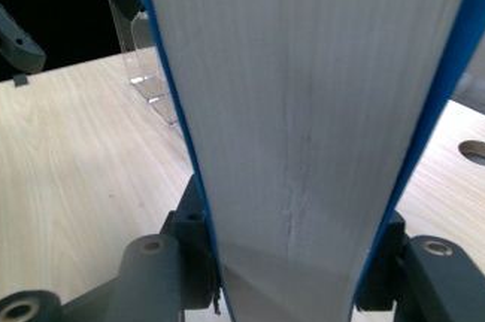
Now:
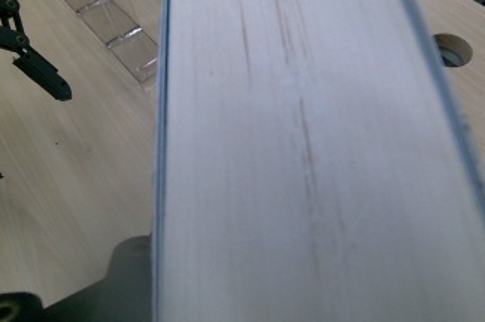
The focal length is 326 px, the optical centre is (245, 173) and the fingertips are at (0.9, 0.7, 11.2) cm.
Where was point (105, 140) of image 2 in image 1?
[158, 198]
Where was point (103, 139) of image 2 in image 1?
[156, 197]
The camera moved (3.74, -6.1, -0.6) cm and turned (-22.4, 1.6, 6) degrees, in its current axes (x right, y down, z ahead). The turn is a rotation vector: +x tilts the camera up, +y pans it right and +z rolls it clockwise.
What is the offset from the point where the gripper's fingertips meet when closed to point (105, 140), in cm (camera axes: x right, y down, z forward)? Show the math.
Match in image 1: (158, 198)
Lens distortion: small
Without the rotation = (158, 198) rotated by (22.4, -1.6, -6) degrees = (140, 77)
Shift in y = 77 - 140 = -63 px
Pixels from centre = 77 - 173 = -96 px
Depth = (focal length * move down - pixels from centre * move ahead) / shift = (326 * (-6.1) - (-96) * (-0.6)) / (-63) = (-1988.6 - 57.6) / (-63) = -2046.2 / (-63) = 32.5 cm
Right of the camera = (x - centre x) * depth / focal length = (105 - 245) * 32.5 / 326 = -14.0 cm
Down from the camera = (y - centre y) * depth / focal length = (140 - 173) * 32.5 / 326 = -3.3 cm
Offset = (right, down, depth) - fingertips = (-14.0, -3.3, 32.5) - (0.9, 0.7, 11.2) = (-14.9, -4.0, 21.3) cm
Between the fingers? no
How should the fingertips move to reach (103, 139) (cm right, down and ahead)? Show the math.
Match in image 1: (156, 197)
Lens distortion: small
Without the rotation = (156, 197) rotated by (22.4, -1.6, -6) degrees = (138, 76)
Shift in y = 76 - 139 = -63 px
Pixels from centre = 76 - 173 = -97 px
Depth = (focal length * move down - pixels from centre * move ahead) / shift = (326 * (-6.1) - (-97) * (-0.6)) / (-63) = (-1988.6 - 58.2) / (-63) = -2046.8 / (-63) = 32.5 cm
Right of the camera = (x - centre x) * depth / focal length = (103 - 245) * 32.5 / 326 = -14.2 cm
Down from the camera = (y - centre y) * depth / focal length = (139 - 173) * 32.5 / 326 = -3.4 cm
Offset = (right, down, depth) - fingertips = (-14.2, -3.4, 32.5) - (0.9, 0.7, 11.2) = (-15.1, -4.1, 21.3) cm
Between the fingers? no
